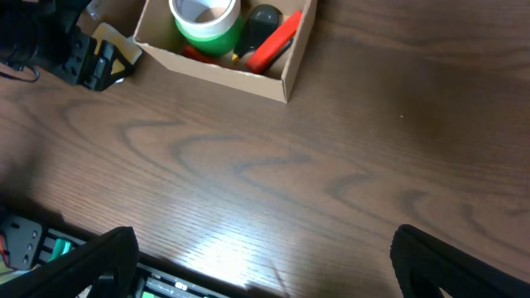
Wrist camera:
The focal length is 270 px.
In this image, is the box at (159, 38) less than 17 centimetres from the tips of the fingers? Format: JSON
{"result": false}
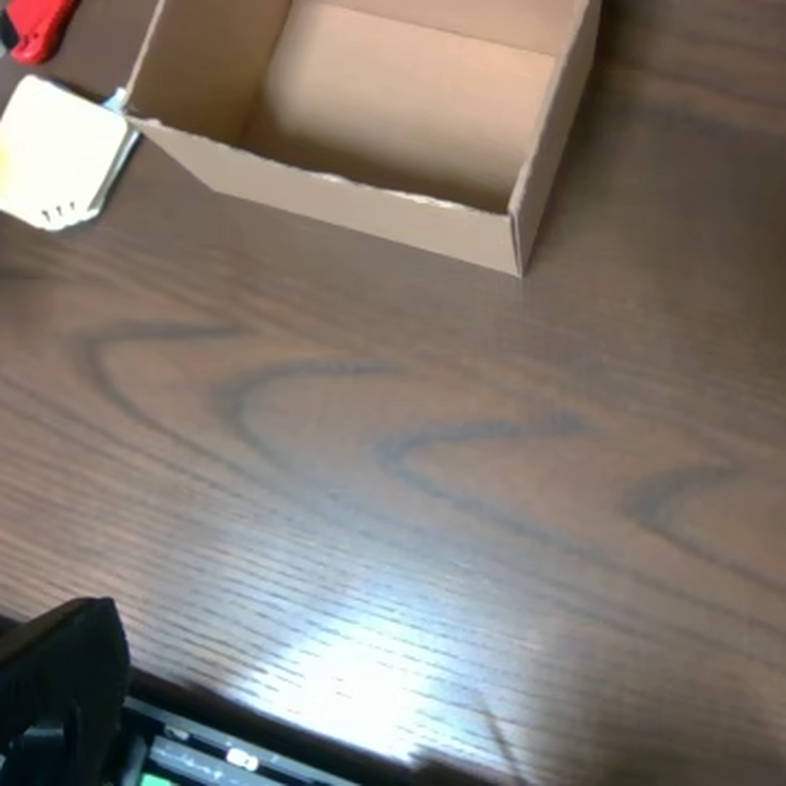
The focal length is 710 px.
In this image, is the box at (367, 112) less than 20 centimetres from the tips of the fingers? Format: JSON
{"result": false}
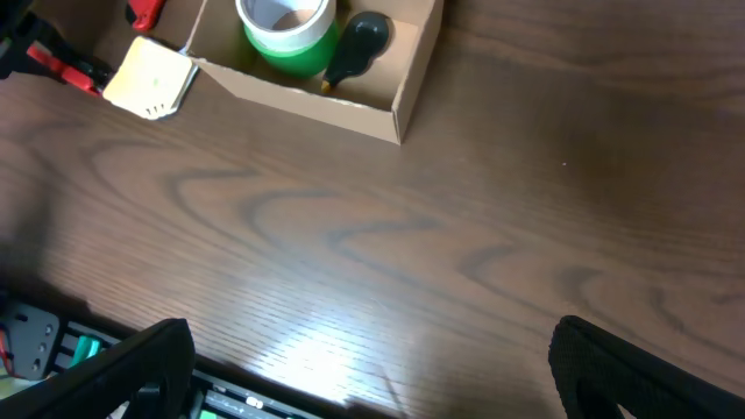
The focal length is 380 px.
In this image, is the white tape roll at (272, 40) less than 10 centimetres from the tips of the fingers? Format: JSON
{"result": false}
